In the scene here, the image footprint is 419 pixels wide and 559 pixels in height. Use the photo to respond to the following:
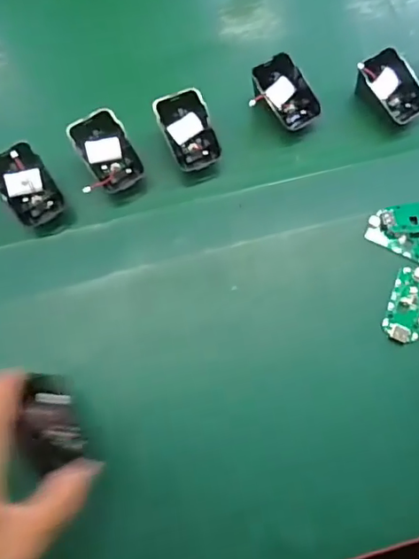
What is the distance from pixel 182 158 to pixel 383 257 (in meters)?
0.194

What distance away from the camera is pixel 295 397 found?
1.414 feet

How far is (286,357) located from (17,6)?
0.540 metres

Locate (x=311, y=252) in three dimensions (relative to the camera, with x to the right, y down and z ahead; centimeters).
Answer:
(8.6, -2.2, 43.8)

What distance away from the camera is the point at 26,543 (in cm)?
31.5

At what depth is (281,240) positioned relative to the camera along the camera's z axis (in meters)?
0.440

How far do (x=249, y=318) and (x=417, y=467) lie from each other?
0.558ft

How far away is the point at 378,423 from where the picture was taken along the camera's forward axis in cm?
41.4

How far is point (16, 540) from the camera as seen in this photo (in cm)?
31.1

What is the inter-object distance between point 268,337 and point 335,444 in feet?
0.322

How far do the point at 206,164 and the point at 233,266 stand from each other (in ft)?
0.339

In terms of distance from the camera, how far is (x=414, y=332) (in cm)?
41.9

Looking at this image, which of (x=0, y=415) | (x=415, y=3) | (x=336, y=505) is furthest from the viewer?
(x=415, y=3)

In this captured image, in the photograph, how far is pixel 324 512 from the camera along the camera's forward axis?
1.339ft

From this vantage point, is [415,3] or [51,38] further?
[51,38]

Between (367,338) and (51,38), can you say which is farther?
(51,38)

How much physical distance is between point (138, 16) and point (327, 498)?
616mm

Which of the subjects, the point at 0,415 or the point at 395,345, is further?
the point at 395,345

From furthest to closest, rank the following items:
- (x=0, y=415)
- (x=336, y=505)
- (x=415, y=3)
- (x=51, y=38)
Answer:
(x=51, y=38), (x=415, y=3), (x=336, y=505), (x=0, y=415)

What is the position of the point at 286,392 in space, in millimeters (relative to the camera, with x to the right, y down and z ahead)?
(63, 91, 432)

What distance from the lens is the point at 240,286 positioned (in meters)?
0.438

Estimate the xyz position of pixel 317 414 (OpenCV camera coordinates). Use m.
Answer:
(0.087, 0.108, 0.426)

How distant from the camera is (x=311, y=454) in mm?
421
